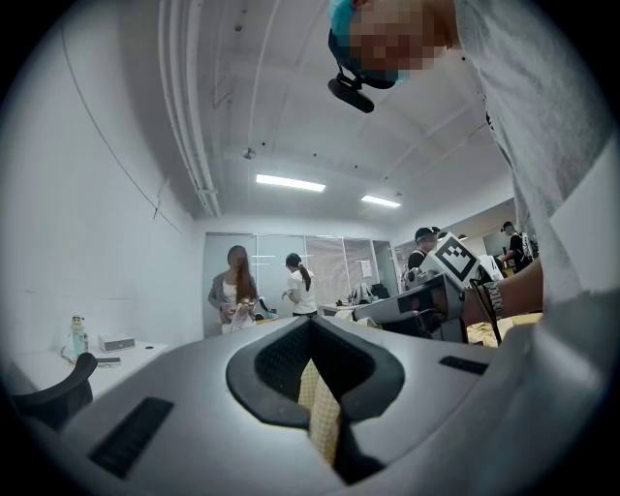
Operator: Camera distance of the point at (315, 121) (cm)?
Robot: Around 213.4 centimetres
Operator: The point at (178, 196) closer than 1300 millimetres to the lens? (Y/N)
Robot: N
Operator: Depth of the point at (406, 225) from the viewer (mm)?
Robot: Around 4528 millimetres
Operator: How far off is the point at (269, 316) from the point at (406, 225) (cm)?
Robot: Around 500.8 centimetres
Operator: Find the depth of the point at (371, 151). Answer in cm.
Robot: Around 283.0 centimetres
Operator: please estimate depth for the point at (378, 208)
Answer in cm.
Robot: Around 486.2 centimetres
